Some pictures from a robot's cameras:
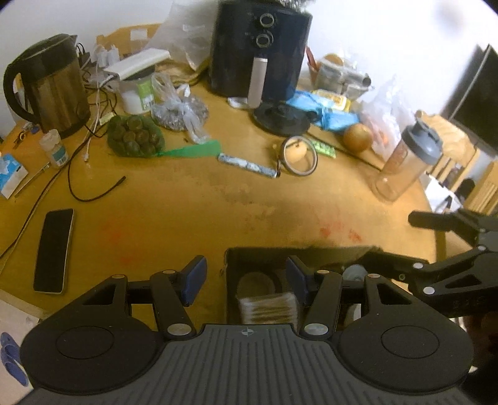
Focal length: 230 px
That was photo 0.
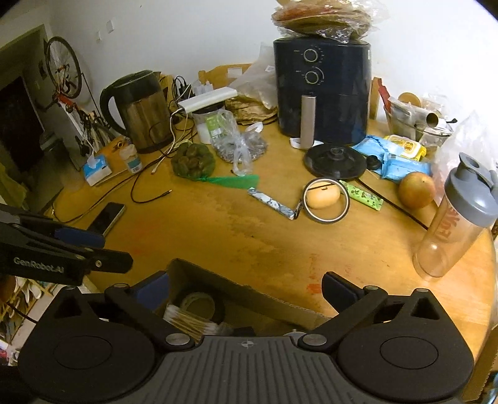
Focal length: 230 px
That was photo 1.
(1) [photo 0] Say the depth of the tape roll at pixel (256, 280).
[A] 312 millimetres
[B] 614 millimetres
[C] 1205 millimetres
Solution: [A] 312 millimetres
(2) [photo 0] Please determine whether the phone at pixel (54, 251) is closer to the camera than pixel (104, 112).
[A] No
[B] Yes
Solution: [B] Yes
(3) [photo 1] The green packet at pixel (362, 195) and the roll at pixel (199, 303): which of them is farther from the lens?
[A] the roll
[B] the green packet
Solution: [B] the green packet
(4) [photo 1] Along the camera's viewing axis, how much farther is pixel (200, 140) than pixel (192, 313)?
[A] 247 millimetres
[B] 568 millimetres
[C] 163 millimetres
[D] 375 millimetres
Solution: [D] 375 millimetres
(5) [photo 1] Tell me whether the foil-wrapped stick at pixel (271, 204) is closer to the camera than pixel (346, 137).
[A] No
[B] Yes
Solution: [B] Yes
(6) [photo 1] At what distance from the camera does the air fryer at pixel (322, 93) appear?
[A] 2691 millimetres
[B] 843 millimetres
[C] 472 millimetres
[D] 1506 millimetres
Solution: [C] 472 millimetres
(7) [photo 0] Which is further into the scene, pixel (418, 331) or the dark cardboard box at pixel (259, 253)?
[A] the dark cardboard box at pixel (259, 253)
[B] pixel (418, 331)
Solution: [A] the dark cardboard box at pixel (259, 253)
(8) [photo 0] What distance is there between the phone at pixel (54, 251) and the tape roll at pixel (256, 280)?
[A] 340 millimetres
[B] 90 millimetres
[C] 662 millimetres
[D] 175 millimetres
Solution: [A] 340 millimetres
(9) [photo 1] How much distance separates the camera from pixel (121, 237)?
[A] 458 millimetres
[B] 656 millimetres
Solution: [A] 458 millimetres
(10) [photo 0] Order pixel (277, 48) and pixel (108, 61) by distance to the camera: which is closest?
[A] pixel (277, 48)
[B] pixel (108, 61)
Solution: [A] pixel (277, 48)
